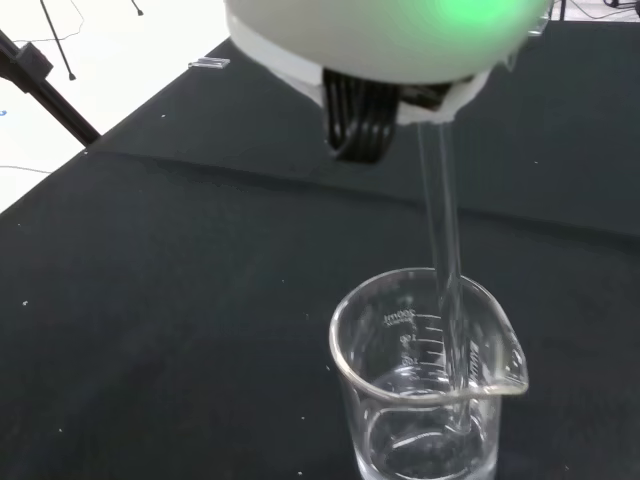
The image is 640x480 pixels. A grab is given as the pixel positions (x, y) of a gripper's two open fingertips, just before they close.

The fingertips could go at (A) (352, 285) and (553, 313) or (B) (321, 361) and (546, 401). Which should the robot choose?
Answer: B

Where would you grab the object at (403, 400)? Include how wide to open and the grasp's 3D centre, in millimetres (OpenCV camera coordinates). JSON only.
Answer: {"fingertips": [[315, 378], [542, 372]], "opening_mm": 90, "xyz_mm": [41, 54, 247]}

